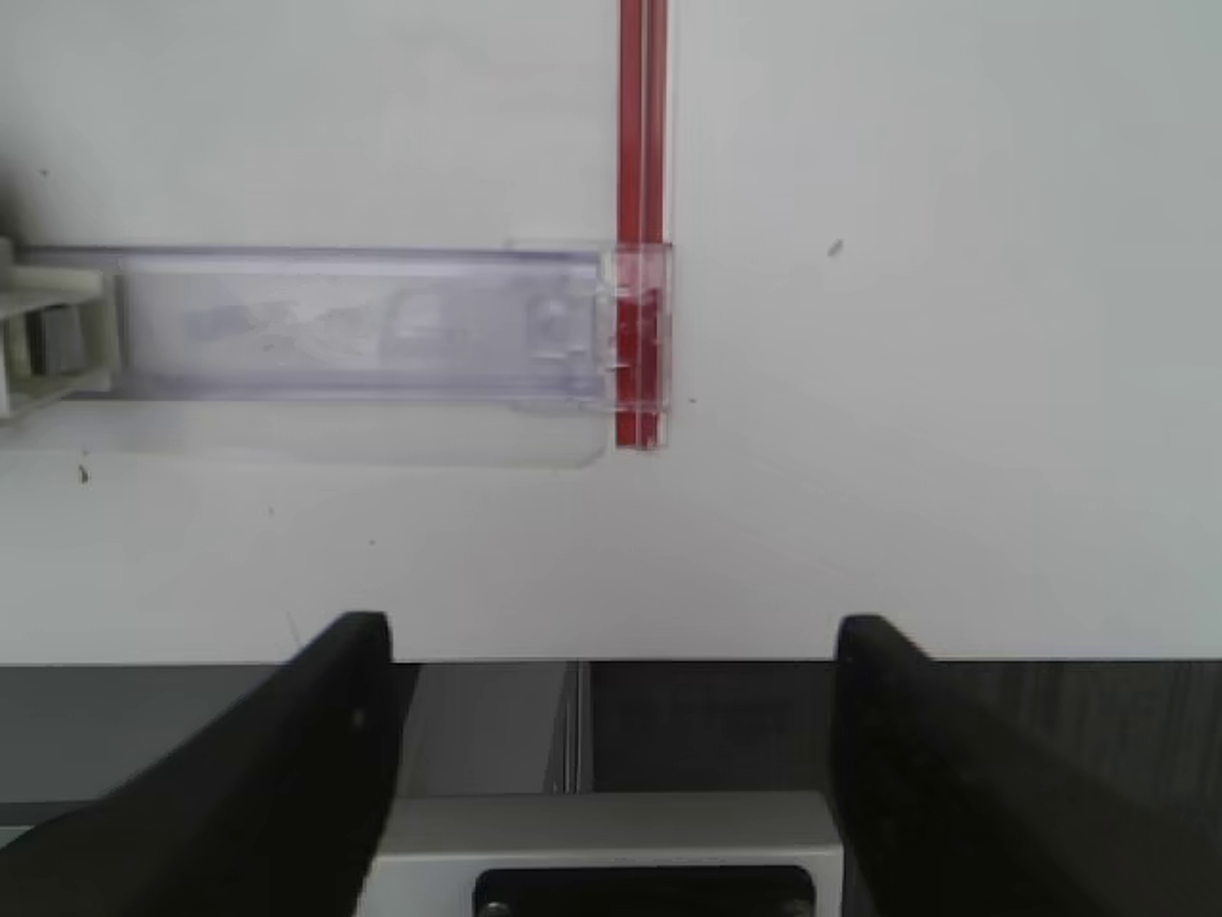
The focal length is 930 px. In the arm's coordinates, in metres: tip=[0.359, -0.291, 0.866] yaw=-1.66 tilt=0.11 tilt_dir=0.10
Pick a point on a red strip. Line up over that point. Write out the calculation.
Red strip: pixel (642, 354)
Spot straight below the gripper: (620, 449)
Error right in the image ≈ 0.005 m
Error up in the image ≈ 0.024 m
Image right, in the arm's axes = (cos(yaw), sin(yaw)) = (cos(-1.66), sin(-1.66)) = (-0.089, -0.996)
Image up, in the arm's axes = (-sin(yaw), cos(yaw)) = (0.996, -0.089)
Move = error right × image right + error up × image up = 0.005 × (-0.089, -0.996) + 0.024 × (0.996, -0.089) = (0.023, -0.007) m
New position = tip + move = (0.359, -0.291) + (0.023, -0.007) = (0.382, -0.298) m
Distance to move = √(0.023² + (-0.007)²) = 0.024 m
Lined up before the move (within 0.02 m)? 0.024 ≥ 0.02, so no
